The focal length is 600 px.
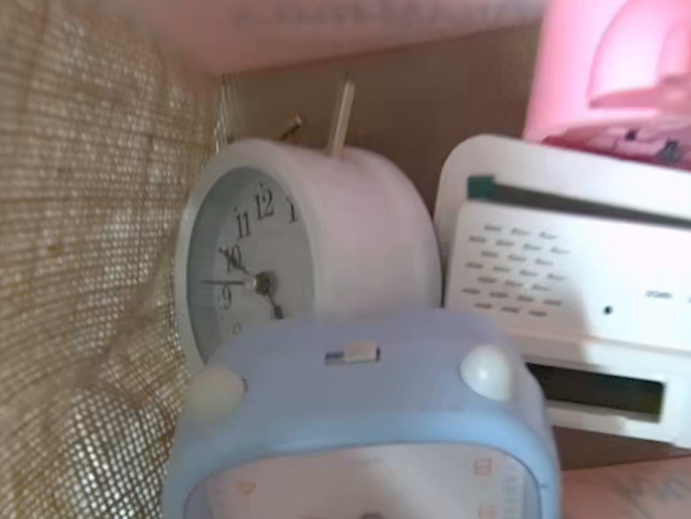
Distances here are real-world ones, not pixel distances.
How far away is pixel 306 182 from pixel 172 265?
5.9 centimetres

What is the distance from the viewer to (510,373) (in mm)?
126

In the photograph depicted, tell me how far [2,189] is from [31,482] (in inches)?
2.29

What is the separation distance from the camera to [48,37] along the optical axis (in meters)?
0.13

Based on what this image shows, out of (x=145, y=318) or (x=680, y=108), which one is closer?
(x=680, y=108)

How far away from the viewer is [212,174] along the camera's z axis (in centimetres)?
18.2

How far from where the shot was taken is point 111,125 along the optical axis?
15.9cm

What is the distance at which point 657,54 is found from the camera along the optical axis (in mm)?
110

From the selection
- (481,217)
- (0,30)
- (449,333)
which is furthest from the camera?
(481,217)

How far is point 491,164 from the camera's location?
0.18 meters

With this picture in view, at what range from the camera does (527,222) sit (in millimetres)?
165

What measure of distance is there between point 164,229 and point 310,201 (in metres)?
0.06

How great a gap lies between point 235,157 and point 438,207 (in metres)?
0.06

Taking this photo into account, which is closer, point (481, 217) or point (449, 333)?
point (449, 333)

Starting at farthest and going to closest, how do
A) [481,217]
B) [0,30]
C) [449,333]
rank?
[481,217]
[449,333]
[0,30]

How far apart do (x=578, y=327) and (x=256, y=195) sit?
99mm

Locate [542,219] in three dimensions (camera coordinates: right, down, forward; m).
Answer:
(0.056, -0.010, 0.164)

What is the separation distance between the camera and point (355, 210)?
16.1 cm

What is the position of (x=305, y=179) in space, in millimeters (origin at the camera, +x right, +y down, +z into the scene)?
(-9, -18, 157)

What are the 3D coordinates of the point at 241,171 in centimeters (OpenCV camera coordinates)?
(-2.8, -2.2, 17.5)

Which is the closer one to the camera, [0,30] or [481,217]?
[0,30]

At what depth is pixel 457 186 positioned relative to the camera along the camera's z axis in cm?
18.2

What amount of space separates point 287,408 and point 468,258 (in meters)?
0.07
